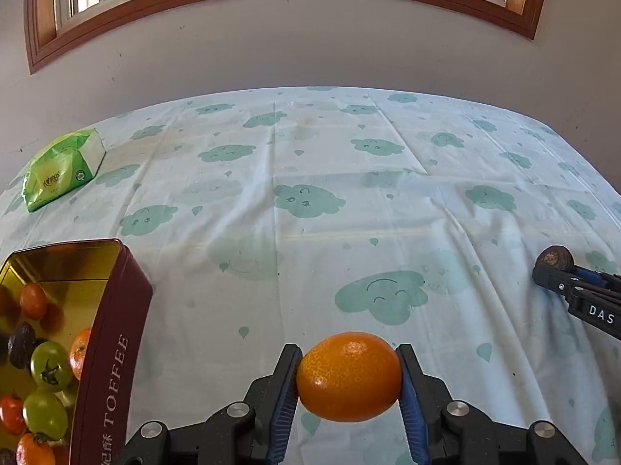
### For my lab report, what is the width of the smooth oval orange citrus fruit at (x=349, y=379)? Tell me briefly.
In reality, the smooth oval orange citrus fruit at (x=349, y=379) is 3.5 centimeters wide.

